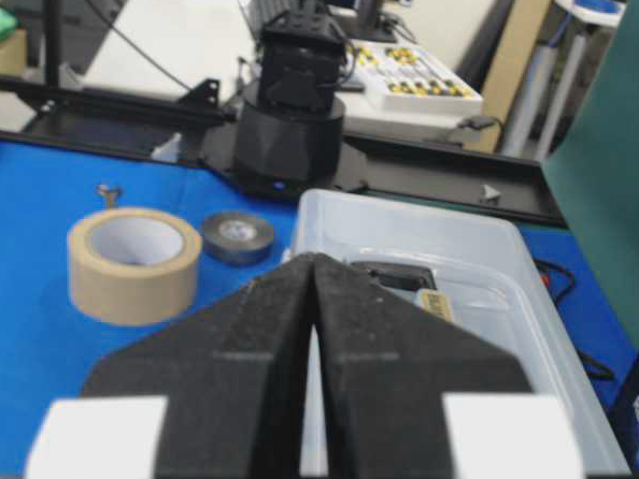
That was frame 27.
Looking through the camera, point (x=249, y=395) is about 0.081m away.
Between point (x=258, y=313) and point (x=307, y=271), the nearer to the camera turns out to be point (x=258, y=313).
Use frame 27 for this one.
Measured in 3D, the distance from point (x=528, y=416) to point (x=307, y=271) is 0.072m.
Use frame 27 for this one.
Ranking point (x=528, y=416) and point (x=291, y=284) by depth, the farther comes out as point (x=291, y=284).
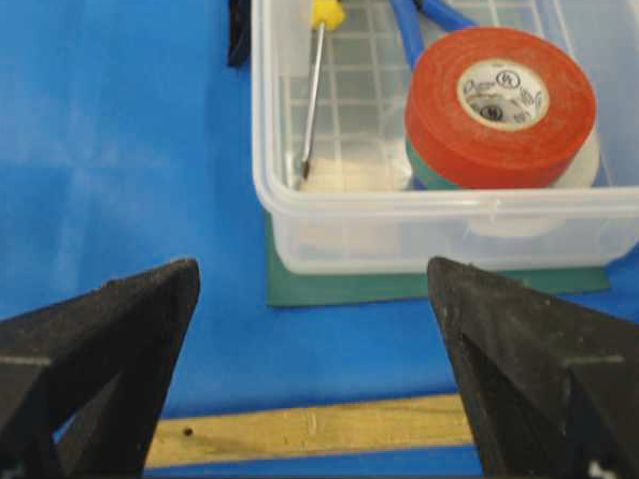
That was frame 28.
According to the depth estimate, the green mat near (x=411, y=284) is 0.333m from the camera.
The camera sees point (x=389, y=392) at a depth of 0.309m.
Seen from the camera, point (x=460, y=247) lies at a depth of 0.318m.
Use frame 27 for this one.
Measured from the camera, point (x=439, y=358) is 0.089m away.
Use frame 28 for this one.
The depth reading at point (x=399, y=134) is 0.376m.
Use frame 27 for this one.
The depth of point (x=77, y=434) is 0.078m.
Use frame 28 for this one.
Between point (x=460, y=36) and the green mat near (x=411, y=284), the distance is 0.115m.
